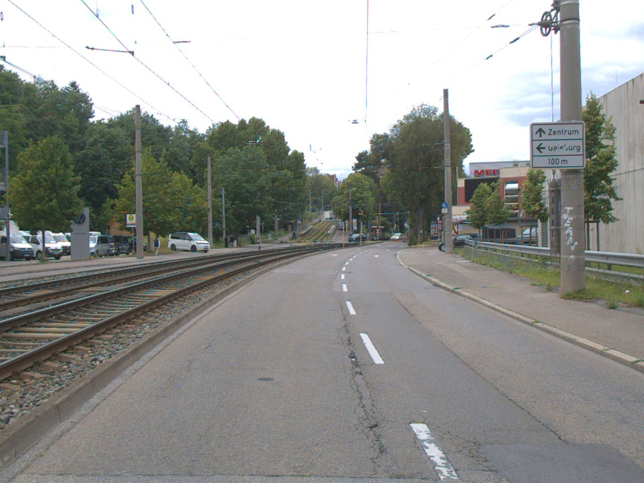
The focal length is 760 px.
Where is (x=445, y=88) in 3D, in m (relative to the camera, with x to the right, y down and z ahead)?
(8.79, -10.39, 54.23)

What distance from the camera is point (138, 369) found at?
846 cm

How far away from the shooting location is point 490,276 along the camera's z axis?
83.7 feet

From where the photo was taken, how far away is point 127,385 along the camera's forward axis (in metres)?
7.68

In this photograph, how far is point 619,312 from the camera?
14.2 m

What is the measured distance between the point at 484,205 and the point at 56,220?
1222 inches

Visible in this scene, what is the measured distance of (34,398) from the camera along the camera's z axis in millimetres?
6692

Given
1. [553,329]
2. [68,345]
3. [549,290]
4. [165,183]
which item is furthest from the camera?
[165,183]

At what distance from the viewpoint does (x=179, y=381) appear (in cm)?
799

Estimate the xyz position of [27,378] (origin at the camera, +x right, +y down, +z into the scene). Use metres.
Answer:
(-3.18, 1.41, 8.11)

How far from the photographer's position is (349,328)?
12915 mm

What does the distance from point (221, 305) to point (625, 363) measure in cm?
892

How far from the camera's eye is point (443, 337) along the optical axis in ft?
38.9

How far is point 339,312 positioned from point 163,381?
790 cm

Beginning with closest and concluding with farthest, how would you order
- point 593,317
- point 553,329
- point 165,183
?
point 553,329 < point 593,317 < point 165,183

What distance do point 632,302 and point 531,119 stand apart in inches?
174

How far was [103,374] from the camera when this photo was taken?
7.48 metres

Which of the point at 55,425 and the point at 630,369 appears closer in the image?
the point at 55,425

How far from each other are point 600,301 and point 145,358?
10615mm

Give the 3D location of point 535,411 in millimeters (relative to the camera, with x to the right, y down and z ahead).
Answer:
(1936, 1471, 6930)

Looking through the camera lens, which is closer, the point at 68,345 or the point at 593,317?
the point at 68,345

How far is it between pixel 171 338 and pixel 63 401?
15.6ft
